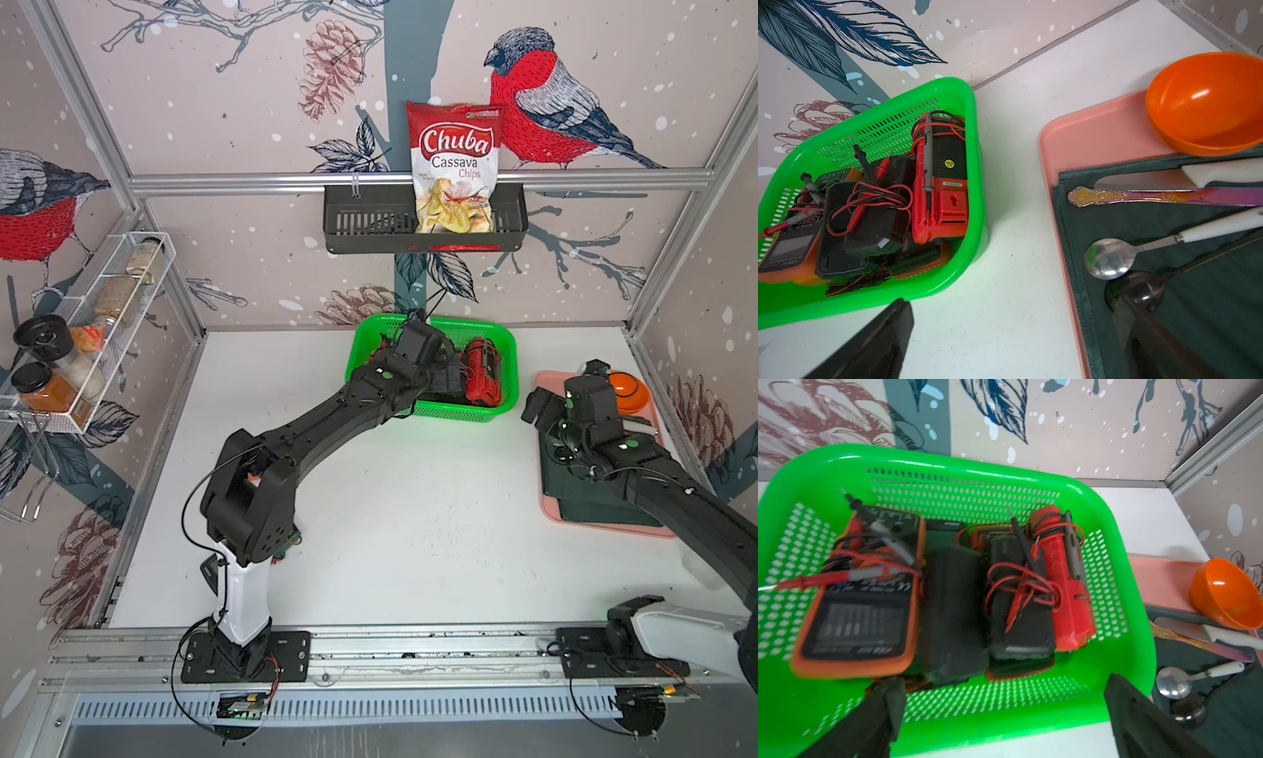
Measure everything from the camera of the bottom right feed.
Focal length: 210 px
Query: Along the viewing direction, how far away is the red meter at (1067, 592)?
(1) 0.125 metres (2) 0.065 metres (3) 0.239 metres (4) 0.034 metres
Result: 3
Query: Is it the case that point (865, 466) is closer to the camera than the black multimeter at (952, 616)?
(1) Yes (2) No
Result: 2
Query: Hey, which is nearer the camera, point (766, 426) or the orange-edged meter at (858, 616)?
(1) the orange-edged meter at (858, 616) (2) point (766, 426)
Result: 1
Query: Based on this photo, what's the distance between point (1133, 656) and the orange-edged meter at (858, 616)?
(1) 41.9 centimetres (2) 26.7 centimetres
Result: 2
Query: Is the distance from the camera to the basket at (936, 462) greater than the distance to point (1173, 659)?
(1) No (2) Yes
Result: 1
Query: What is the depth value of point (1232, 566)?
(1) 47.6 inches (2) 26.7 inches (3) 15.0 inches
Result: 3
